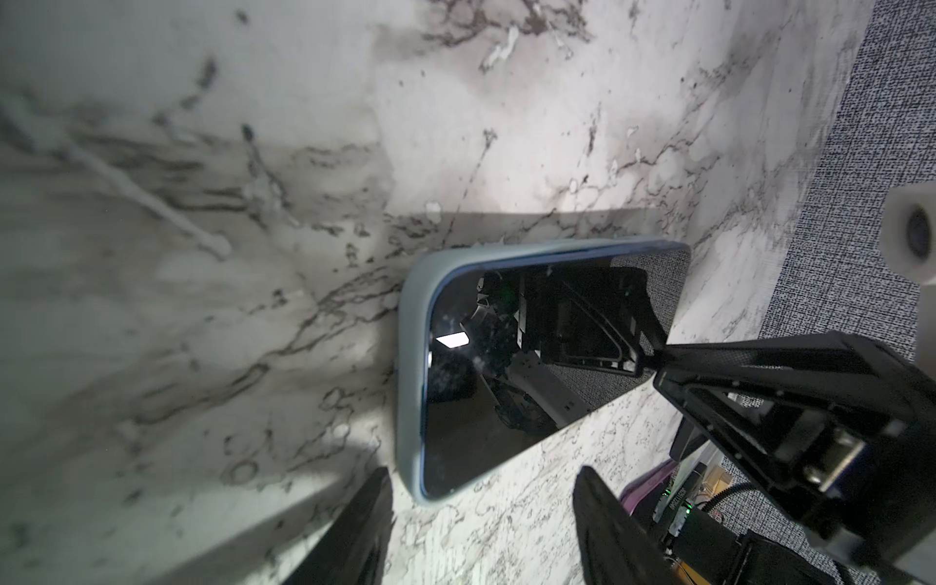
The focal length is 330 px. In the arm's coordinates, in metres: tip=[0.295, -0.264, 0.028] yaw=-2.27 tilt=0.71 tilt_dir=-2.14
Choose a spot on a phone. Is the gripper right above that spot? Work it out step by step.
Phone: pixel (534, 327)
Going straight down, the gripper lands at: (455, 465)
Offset right in the image ≈ 0.031 m
Offset up in the image ≈ 0.036 m
Image right, in the arm's axes = (cos(yaw), sin(yaw)) = (cos(-2.27), sin(-2.27)) = (-0.644, -0.765)
Image up, in the arm's axes = (-sin(yaw), cos(yaw)) = (0.765, -0.644)
Move = offset right × image right + offset up × image up = 0.031 × (-0.644, -0.765) + 0.036 × (0.765, -0.644) = (0.008, -0.047) m
Goal = tip + move = (0.295, -0.264) + (0.008, -0.047) = (0.303, -0.311) m
Distance to move = √(0.008² + (-0.047)²) = 0.048 m
Lined up (within 0.02 m)? 0.048 ≥ 0.02, so no
